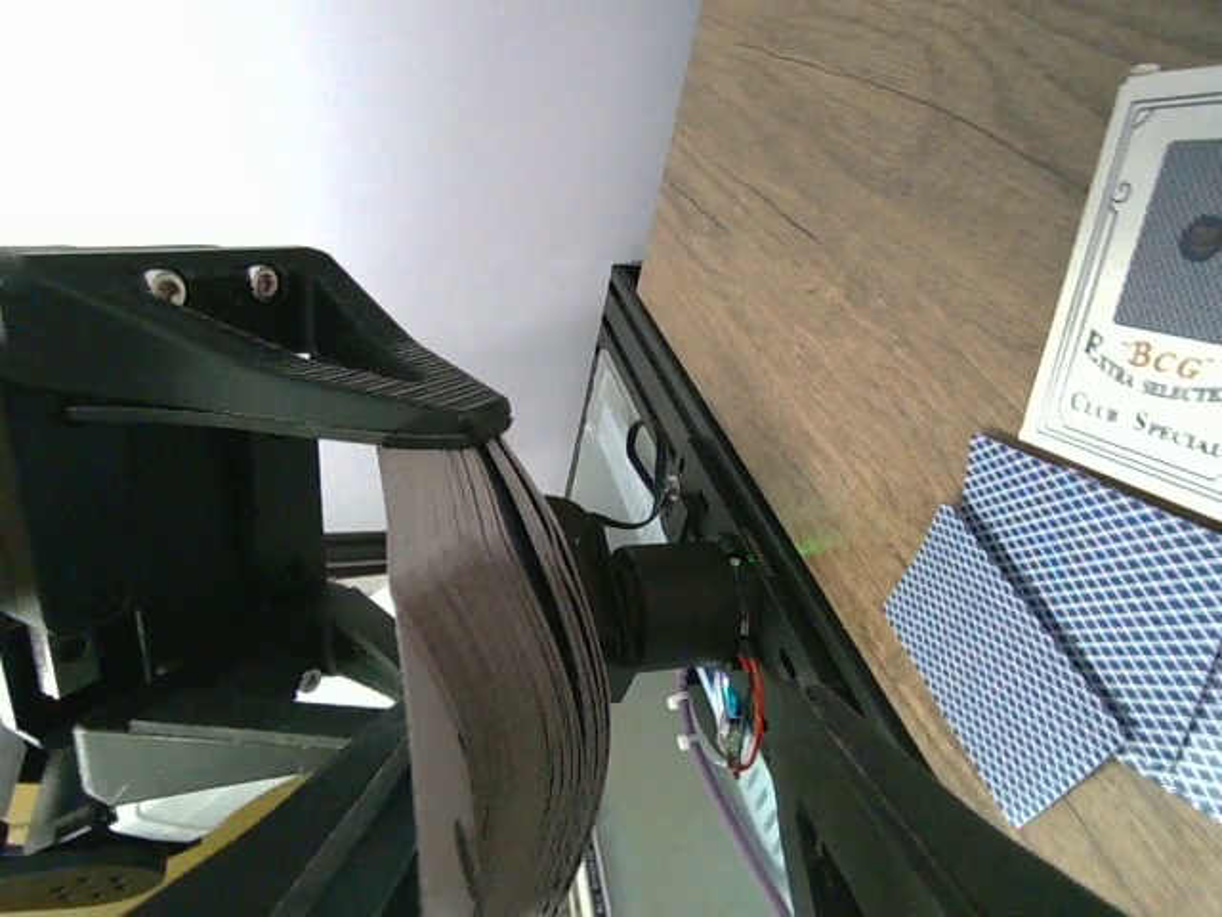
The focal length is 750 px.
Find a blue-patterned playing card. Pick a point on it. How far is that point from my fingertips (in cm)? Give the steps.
Where the fingertips would meet: pixel (619, 727), depth ≈ 9.5 cm
Blue-patterned playing card: pixel (1024, 715), depth ≈ 22.1 cm
Ahead = object depth − fingertip depth = 22.1 − 9.5 = 12.6 cm
Right of the fingertips ≈ 12.3 cm
Down from the fingertips ≈ 4.2 cm
Total distance = √(ahead² + right² + down²) = √(12.6² + 12.3² + 4.2²) = 18.1 cm
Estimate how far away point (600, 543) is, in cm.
35.1
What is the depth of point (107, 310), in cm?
11.5
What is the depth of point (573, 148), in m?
0.52
